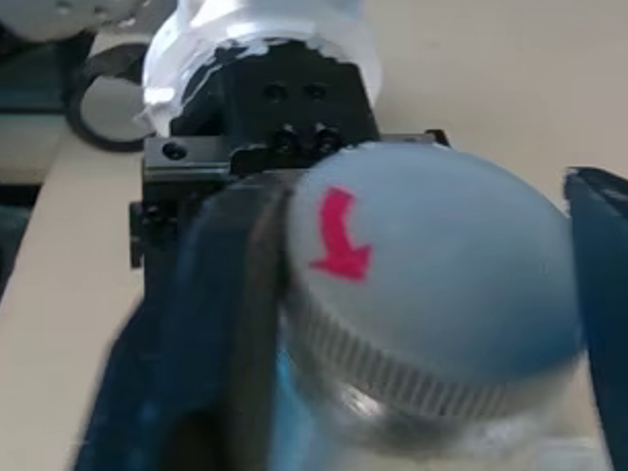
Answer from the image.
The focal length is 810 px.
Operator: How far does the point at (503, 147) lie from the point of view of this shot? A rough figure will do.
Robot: about 0.45 m
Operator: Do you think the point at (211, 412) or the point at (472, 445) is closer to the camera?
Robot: the point at (211, 412)
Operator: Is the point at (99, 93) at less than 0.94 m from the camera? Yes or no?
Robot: yes
